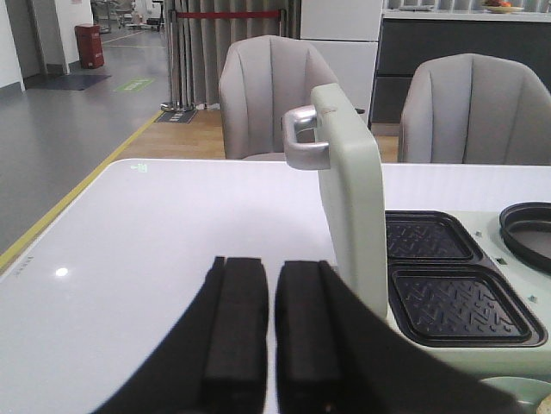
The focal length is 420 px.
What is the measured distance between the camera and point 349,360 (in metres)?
0.077

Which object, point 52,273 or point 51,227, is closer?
point 52,273

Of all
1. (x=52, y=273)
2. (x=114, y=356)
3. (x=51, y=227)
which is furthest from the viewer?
(x=51, y=227)

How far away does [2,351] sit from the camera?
0.437 m

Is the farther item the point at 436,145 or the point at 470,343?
the point at 436,145

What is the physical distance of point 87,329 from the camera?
0.468 metres

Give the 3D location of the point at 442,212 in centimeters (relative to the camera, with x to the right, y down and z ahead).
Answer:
(23.1, 3.5, 59.2)

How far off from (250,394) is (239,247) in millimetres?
548

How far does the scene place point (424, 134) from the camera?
51.83 inches

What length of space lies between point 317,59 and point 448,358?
1.484 meters

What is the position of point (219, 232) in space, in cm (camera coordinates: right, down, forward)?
(-8.9, 6.9, 65.5)

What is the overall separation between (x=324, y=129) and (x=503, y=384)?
11.06 inches

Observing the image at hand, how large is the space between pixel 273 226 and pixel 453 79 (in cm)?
95.6

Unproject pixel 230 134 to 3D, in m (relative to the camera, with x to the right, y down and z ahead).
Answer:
(-0.180, -0.210, 1.657)

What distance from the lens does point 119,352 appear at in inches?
17.30

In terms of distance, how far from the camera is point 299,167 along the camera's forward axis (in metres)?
0.359

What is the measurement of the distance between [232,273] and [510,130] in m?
1.434

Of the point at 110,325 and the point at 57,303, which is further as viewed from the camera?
the point at 57,303

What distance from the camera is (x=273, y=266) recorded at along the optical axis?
577 mm

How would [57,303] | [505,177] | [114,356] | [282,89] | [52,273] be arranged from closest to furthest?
[114,356] → [57,303] → [52,273] → [505,177] → [282,89]

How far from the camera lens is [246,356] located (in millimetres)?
78

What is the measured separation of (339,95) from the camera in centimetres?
43.6

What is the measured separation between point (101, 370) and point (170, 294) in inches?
4.81
